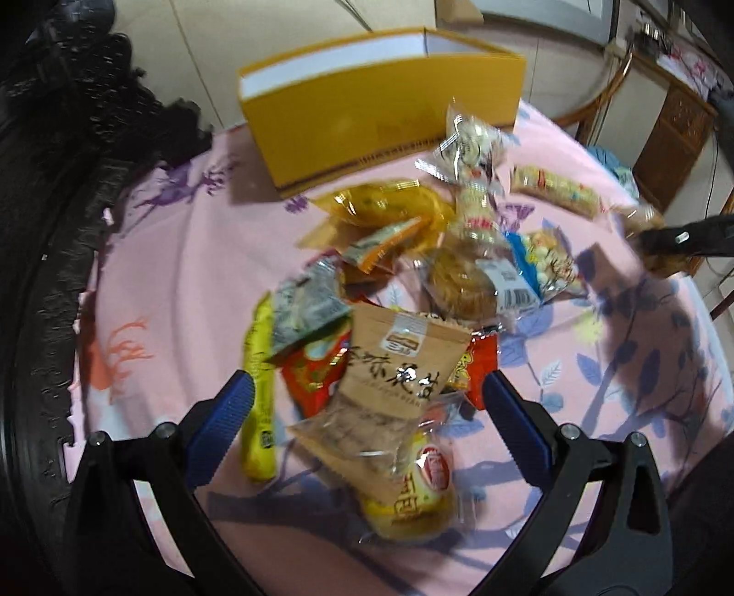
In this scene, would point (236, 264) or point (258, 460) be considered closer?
point (258, 460)

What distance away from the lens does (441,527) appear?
0.11 m

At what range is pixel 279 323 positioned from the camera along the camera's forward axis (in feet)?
0.62

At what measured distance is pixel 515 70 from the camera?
0.22 m

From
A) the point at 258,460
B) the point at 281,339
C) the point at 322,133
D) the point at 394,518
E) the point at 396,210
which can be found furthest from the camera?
the point at 322,133

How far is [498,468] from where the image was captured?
0.14m

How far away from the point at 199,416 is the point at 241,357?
5.40 inches

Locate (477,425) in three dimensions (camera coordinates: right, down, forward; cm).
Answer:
(7.2, 8.6, 15.8)

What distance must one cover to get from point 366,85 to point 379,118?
0.04m

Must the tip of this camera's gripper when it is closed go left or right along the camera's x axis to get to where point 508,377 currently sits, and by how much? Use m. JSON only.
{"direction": "right", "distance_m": 0.097}

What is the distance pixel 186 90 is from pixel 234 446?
56.7cm

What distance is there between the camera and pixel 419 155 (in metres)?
0.30

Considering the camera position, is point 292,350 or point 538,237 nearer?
point 292,350

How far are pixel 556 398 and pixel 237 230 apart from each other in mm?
326

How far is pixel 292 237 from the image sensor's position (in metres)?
0.26

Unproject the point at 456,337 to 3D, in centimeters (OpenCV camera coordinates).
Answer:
(4.6, 2.3, 13.9)

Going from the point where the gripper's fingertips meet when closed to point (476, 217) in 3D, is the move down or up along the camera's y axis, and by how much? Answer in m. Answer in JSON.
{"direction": "up", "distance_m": 0.086}

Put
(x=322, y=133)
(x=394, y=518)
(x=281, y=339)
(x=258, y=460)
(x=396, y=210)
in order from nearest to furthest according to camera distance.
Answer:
(x=394, y=518)
(x=258, y=460)
(x=281, y=339)
(x=396, y=210)
(x=322, y=133)

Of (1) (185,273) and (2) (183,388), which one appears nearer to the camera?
(2) (183,388)

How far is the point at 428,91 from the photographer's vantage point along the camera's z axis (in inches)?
8.91

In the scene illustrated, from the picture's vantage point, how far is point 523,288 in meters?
0.16

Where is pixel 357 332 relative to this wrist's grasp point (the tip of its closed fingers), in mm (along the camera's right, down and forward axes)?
(-4, -14, 13)

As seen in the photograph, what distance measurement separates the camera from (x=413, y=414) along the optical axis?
119mm

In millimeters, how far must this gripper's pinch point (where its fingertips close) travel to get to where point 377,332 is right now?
19

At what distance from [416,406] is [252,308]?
0.528ft

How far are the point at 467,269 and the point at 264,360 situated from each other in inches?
5.75

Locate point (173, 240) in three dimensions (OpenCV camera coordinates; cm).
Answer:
(-23.7, -6.3, 28.3)
